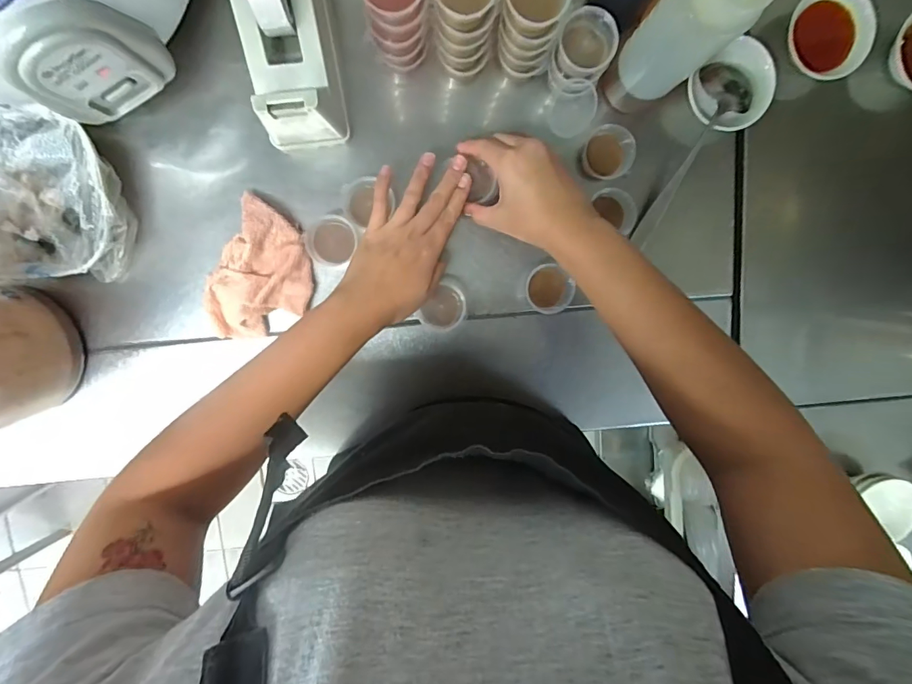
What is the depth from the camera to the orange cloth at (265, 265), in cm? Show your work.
Edge pixels: (248, 190), (248, 338)
Actual size across the view ≈ 15.3 cm
Size in the image = 338 − 190 = 148 px
Focal length ≈ 440 px
Depth = focal length × actual size / size in the image = 440 × 15.3 / 148 = 45.5 cm
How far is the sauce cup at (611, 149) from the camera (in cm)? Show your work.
Edge pixels: (580, 152), (636, 152)
Actual size across the view ≈ 5.8 cm
Size in the image = 636 − 580 = 56 px
Depth = focal length × actual size / size in the image = 440 × 5.8 / 56 = 45.6 cm
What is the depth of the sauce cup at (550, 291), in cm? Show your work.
Edge pixels: (550, 263), (550, 314)
Actual size across the view ≈ 5.5 cm
Size in the image = 314 − 263 = 51 px
Depth = focal length × actual size / size in the image = 440 × 5.5 / 51 = 47.5 cm
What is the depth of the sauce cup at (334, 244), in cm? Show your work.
Edge pixels: (305, 241), (357, 241)
Actual size across the view ≈ 5.4 cm
Size in the image = 357 − 305 = 52 px
Depth = focal length × actual size / size in the image = 440 × 5.4 / 52 = 45.7 cm
